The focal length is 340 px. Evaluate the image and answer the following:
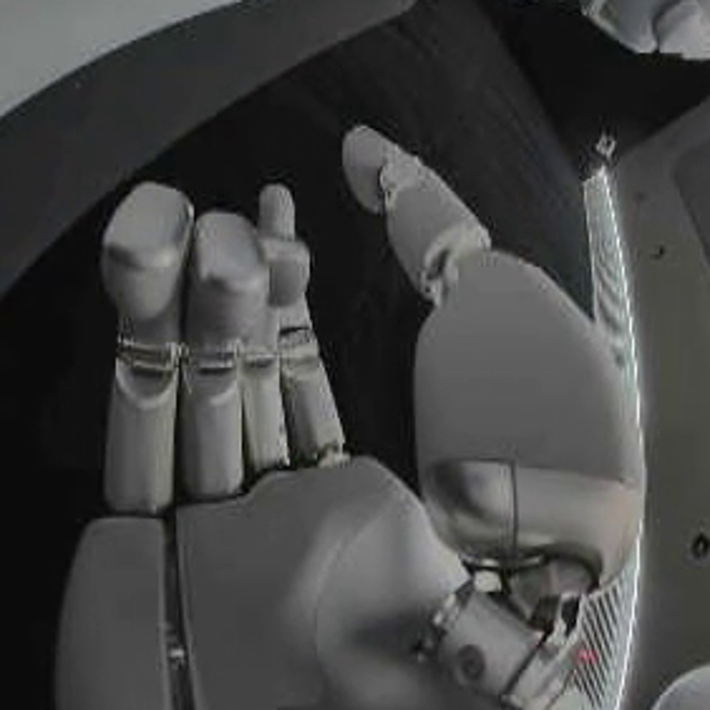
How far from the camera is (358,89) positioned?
3.121 ft

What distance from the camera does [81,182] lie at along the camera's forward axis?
0.581ft

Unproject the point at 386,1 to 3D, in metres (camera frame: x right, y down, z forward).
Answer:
(0.057, -0.474, 0.437)

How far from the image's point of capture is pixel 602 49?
1.87 meters

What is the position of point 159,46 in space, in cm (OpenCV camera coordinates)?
(-12.3, -14.6, 15.0)

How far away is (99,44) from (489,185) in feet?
5.15

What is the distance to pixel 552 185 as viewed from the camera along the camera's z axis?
6.612 ft

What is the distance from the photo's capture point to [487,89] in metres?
1.64

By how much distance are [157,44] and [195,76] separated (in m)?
0.07

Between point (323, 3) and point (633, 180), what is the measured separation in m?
3.10

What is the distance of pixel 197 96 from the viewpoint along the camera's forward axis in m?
0.23

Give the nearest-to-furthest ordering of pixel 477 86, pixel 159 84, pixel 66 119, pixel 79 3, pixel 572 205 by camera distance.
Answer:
pixel 79 3, pixel 66 119, pixel 159 84, pixel 477 86, pixel 572 205

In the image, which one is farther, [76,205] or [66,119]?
[76,205]

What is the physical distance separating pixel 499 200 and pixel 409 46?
2.326 ft

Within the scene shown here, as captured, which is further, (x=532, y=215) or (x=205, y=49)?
(x=532, y=215)

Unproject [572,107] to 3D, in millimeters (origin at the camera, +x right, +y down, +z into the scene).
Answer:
(2001, -1681, 2313)

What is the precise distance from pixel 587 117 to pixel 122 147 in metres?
3.47

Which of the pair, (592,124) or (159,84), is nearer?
(159,84)

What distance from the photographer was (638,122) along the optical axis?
2083mm

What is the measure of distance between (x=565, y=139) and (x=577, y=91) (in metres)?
0.39

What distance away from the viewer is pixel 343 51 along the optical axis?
3.038 ft

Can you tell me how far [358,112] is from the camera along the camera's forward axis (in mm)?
928

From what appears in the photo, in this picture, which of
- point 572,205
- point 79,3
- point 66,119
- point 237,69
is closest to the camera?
point 79,3
